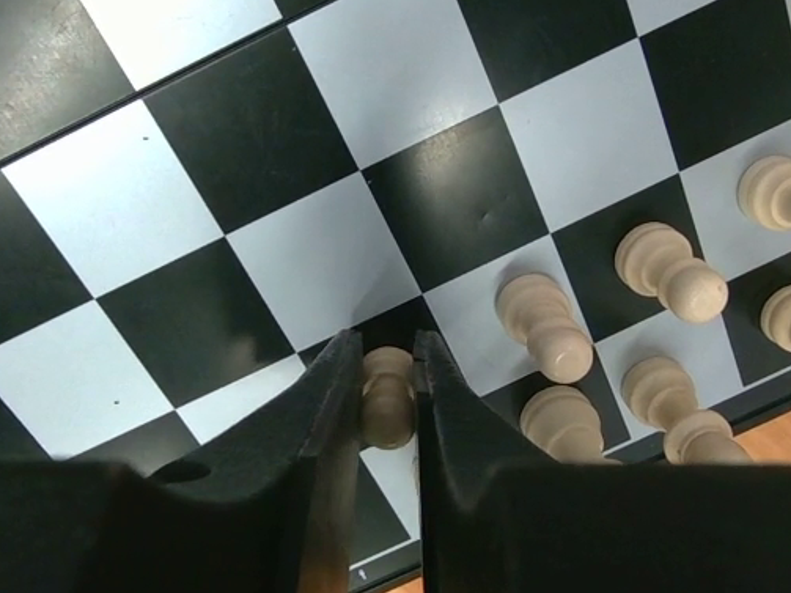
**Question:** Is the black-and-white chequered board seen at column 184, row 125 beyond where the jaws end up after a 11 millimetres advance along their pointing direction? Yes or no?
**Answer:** yes

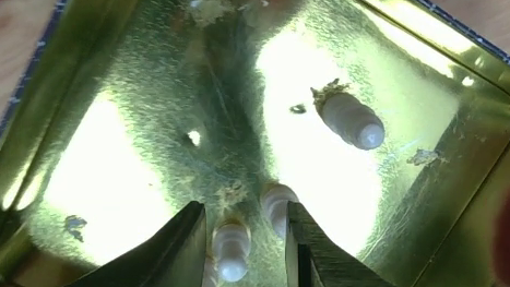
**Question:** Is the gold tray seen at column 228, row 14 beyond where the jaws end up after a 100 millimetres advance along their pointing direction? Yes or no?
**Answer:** no

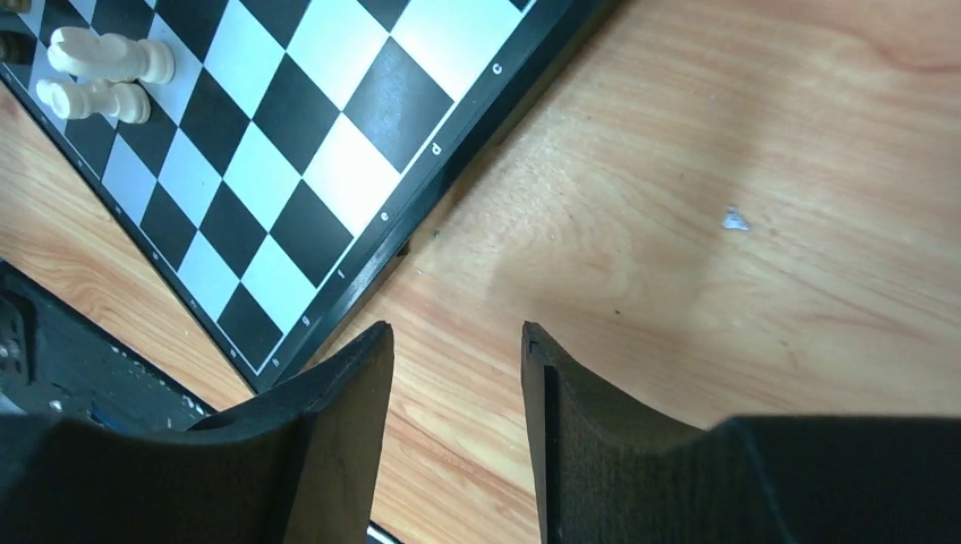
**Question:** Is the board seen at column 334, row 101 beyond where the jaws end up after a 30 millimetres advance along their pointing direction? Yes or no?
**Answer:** yes

